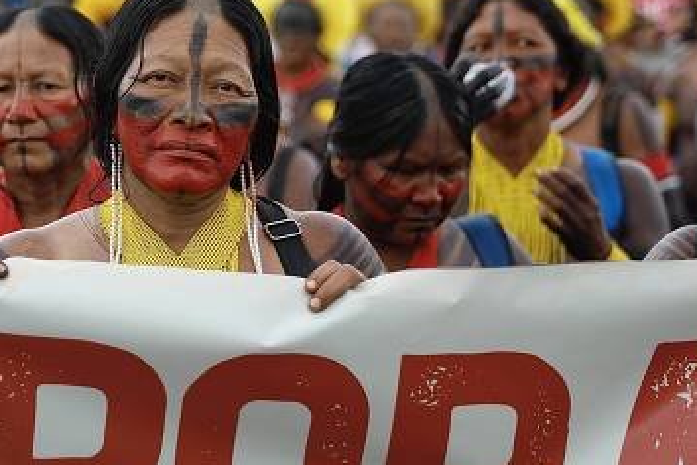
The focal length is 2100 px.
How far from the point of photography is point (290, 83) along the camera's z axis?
398 inches

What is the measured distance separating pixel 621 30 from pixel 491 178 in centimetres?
630

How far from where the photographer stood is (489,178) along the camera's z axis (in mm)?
5508

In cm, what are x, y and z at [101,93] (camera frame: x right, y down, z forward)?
(-41, -23, 352)

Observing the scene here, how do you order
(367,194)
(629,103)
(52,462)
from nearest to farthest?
(52,462) → (367,194) → (629,103)

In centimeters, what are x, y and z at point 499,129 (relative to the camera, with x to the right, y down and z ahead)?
(39, -27, 553)

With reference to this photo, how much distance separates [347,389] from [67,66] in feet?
5.25

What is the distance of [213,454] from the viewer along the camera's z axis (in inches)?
128

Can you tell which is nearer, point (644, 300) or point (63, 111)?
point (644, 300)

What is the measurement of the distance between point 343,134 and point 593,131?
2.64 m

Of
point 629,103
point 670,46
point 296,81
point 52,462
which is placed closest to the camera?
point 52,462

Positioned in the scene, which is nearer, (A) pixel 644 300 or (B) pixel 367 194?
(A) pixel 644 300

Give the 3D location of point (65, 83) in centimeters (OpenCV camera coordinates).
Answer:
(-62, -33, 460)

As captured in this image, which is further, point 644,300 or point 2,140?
point 2,140

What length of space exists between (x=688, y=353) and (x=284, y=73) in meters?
6.94

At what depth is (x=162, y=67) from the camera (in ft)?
11.3

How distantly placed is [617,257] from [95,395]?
1990 millimetres

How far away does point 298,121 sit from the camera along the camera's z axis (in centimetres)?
926

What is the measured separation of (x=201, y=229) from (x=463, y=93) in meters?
1.22

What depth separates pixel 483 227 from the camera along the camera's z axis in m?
4.69

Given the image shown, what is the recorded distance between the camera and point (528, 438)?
3.27 m

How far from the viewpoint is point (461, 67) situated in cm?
552

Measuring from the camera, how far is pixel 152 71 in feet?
11.3
